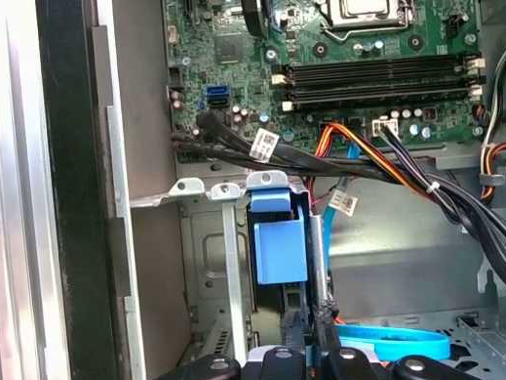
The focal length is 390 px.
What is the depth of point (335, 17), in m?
0.298
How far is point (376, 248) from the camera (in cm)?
32.3
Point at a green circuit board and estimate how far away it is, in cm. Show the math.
Pixel: (212, 49)
Opposite edges: (167, 43), (477, 43)
Size in the image = 477 - 167 = 310 px
Real size ~ 24.4 cm
Distance from the camera = focal length * real size / size in the image = 390 * 24.4 / 310 = 30.7 cm
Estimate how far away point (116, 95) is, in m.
0.152
